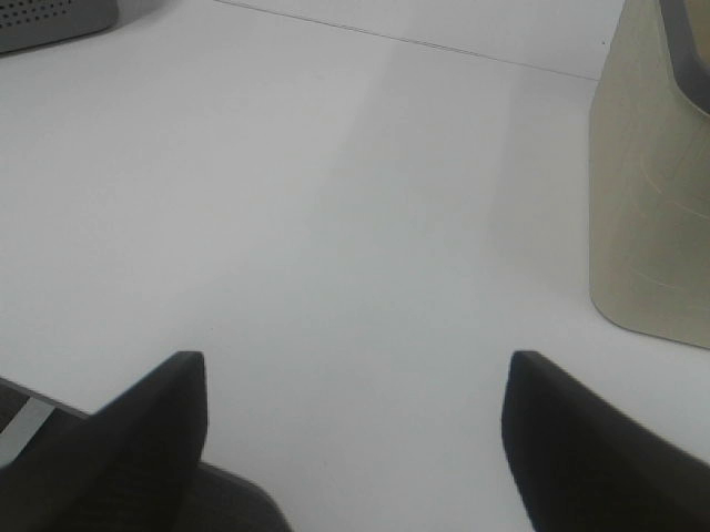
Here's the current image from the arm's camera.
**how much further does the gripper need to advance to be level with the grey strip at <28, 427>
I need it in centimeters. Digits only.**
19.6

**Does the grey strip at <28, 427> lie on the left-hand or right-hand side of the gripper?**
left

